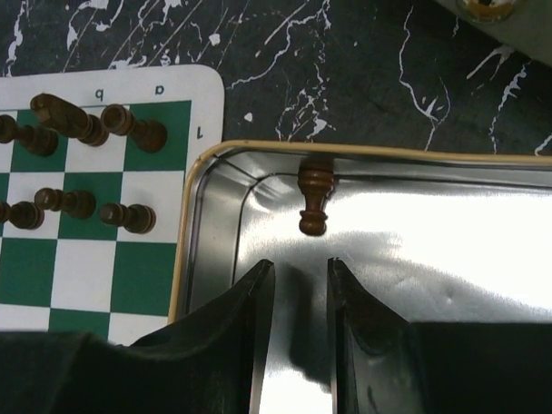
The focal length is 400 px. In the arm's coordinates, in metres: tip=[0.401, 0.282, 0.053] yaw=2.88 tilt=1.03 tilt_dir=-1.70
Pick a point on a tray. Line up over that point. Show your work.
Tray: at (535, 240)
Spot straight below the gripper: (316, 270)
Offset right in the image ≈ 0.094 m
Offset up in the image ≈ 0.012 m
Image right, in the arm's axes = (cos(yaw), sin(yaw)) = (cos(2.88), sin(2.88)) = (-0.966, 0.259)
Image up, in the arm's axes = (-sin(yaw), cos(yaw)) = (-0.259, -0.966)
Move = offset right × image right + offset up × image up = 0.094 × (-0.966, 0.259) + 0.012 × (-0.259, -0.966) = (-0.094, 0.013) m
Goal = tip + move = (0.401, 0.282) + (-0.094, 0.013) = (0.307, 0.295) m
Distance to move = √((-0.094)² + 0.013²) = 0.095 m
Lined up before moving (within 0.02 m)? 0.095 ≥ 0.02, so no
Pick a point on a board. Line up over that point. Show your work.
Board: at (75, 274)
Spot straight below the gripper: (316, 270)
Offset right in the image ≈ -0.131 m
Offset up in the image ≈ 0.000 m
Image right, in the arm's axes = (cos(yaw), sin(yaw)) = (cos(2.88), sin(2.88)) = (-0.966, 0.259)
Image up, in the arm's axes = (-sin(yaw), cos(yaw)) = (-0.259, -0.966)
Move = offset right × image right + offset up × image up = -0.131 × (-0.966, 0.259) + 0.000 × (-0.259, -0.966) = (0.127, -0.034) m
Goal = tip + move = (0.401, 0.282) + (0.127, -0.034) = (0.528, 0.248) m
Distance to move = √(0.127² + (-0.034)²) = 0.131 m
Lined up before moving (within 0.02 m)? 0.131 ≥ 0.02, so no
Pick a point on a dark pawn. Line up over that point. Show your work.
Dark pawn: at (75, 202)
Spot straight below the gripper: (316, 270)
Offset right in the image ≈ -0.124 m
Offset up in the image ≈ 0.036 m
Image right, in the arm's axes = (cos(yaw), sin(yaw)) = (cos(2.88), sin(2.88)) = (-0.966, 0.259)
Image up, in the arm's axes = (-sin(yaw), cos(yaw)) = (-0.259, -0.966)
Move = offset right × image right + offset up × image up = -0.124 × (-0.966, 0.259) + 0.036 × (-0.259, -0.966) = (0.110, -0.067) m
Goal = tip + move = (0.401, 0.282) + (0.110, -0.067) = (0.511, 0.215) m
Distance to move = √(0.110² + (-0.067)²) = 0.129 m
Lined up before moving (within 0.02 m)? 0.129 ≥ 0.02, so no
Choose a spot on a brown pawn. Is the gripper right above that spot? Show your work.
Brown pawn: at (145, 131)
Spot straight below the gripper: (316, 270)
Offset right in the image ≈ -0.083 m
Offset up in the image ≈ 0.070 m
Image right, in the arm's axes = (cos(yaw), sin(yaw)) = (cos(2.88), sin(2.88)) = (-0.966, 0.259)
Image up, in the arm's axes = (-sin(yaw), cos(yaw)) = (-0.259, -0.966)
Move = offset right × image right + offset up × image up = -0.083 × (-0.966, 0.259) + 0.070 × (-0.259, -0.966) = (0.062, -0.089) m
Goal = tip + move = (0.401, 0.282) + (0.062, -0.089) = (0.463, 0.193) m
Distance to move = √(0.062² + (-0.089)²) = 0.108 m
Lined up (within 0.02 m)? 0.108 ≥ 0.02, so no
